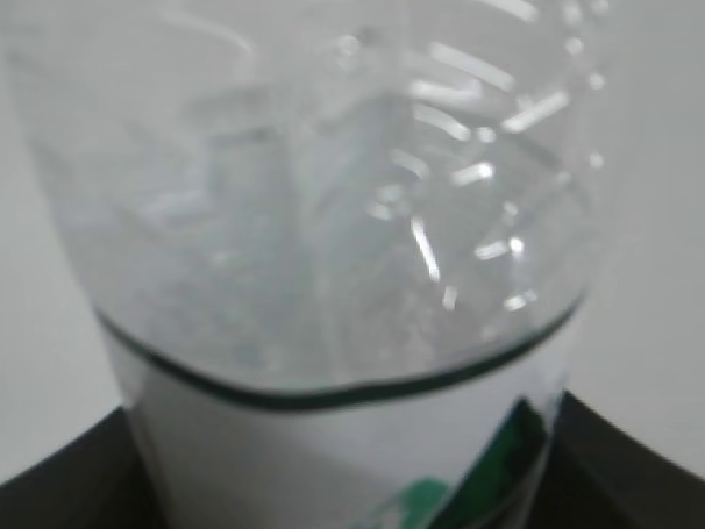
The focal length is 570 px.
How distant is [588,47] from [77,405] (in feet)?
1.263

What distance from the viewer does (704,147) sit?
31.0 centimetres

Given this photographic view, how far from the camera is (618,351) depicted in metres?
0.293

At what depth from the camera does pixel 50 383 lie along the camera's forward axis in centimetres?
34.4

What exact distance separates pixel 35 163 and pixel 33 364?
0.115 meters

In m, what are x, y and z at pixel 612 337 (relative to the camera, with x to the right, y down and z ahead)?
(0.132, 0.037, 0.294)

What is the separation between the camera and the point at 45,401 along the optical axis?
1.116ft

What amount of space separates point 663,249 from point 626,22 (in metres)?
0.136

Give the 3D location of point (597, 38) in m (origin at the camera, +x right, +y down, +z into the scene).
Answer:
(0.146, -0.135, 0.339)

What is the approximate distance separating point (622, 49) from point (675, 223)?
0.107 m

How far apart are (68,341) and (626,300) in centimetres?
32.5

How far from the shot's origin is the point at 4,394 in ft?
1.011

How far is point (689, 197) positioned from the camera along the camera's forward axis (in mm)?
305

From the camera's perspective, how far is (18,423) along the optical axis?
318 millimetres

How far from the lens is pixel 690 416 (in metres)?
0.281

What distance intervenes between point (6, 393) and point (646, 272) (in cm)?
34.4

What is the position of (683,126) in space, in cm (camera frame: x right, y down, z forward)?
(18.3, -7.7, 31.6)

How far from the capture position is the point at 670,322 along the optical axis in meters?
0.290
